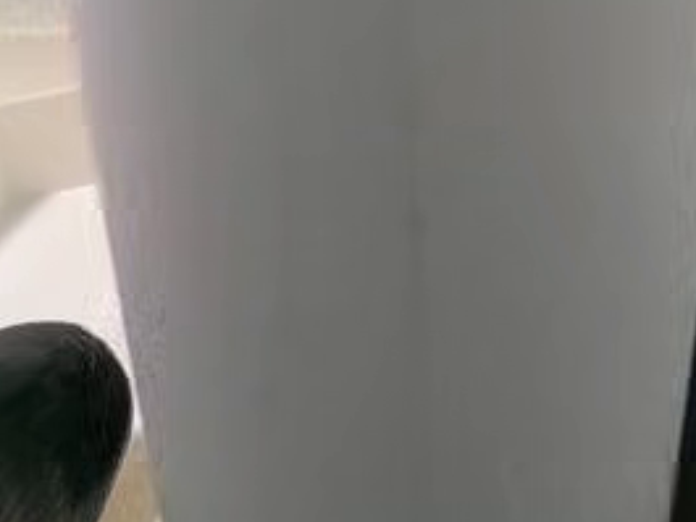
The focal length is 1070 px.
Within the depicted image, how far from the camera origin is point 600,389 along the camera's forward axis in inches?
2.69

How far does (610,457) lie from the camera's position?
0.07 metres

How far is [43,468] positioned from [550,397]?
3.9cm

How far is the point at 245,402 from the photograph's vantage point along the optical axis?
0.222 feet

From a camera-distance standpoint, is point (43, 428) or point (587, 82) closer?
point (587, 82)

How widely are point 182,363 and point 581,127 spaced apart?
29mm

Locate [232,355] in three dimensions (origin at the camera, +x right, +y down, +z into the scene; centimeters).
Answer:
(-0.7, 0.6, 6.7)

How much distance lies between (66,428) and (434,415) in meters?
0.03

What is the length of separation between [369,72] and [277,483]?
0.092 feet

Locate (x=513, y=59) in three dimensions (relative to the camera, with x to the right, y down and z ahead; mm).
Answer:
(9, -11, 58)

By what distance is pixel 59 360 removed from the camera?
8.8 cm

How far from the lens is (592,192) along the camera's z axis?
0.06m

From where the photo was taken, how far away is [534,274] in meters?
0.06

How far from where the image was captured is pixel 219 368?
2.66 inches

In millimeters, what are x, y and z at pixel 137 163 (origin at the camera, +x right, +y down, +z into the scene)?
(-13, -6, 65)

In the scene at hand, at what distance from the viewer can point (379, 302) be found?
2.45 inches

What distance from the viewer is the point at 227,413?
6.9 cm

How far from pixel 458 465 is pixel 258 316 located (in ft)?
0.05

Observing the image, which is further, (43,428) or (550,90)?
(43,428)
